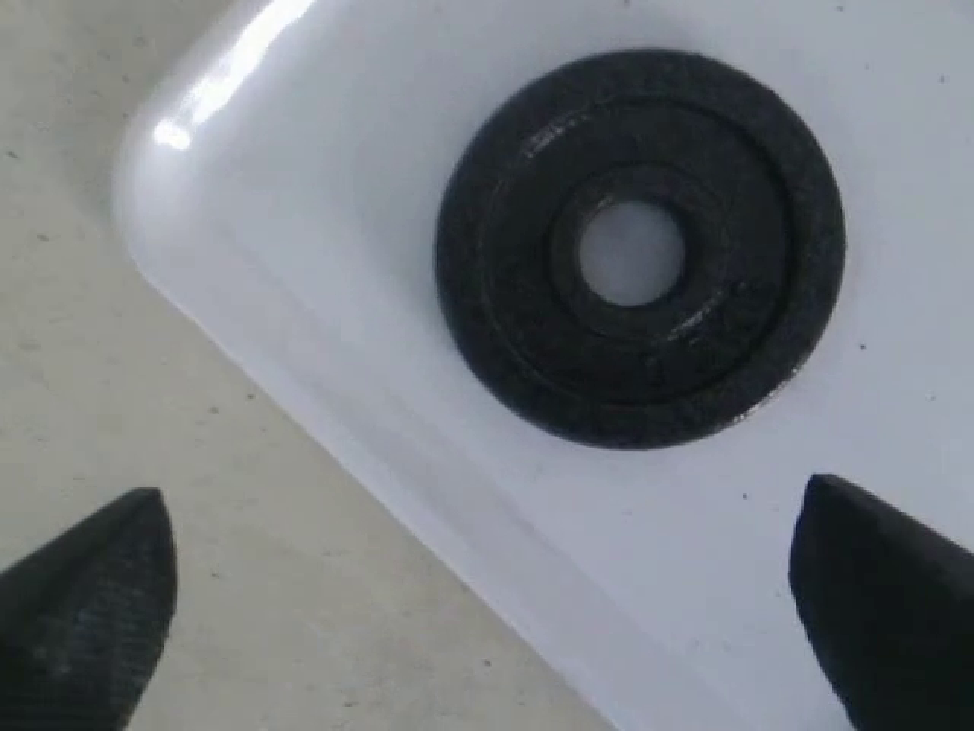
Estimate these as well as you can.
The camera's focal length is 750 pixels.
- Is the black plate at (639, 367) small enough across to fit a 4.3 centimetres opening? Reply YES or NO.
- NO
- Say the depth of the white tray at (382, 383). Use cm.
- 19 centimetres
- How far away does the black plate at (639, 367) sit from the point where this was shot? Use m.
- 0.17 metres
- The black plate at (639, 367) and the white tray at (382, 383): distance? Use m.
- 0.06 metres
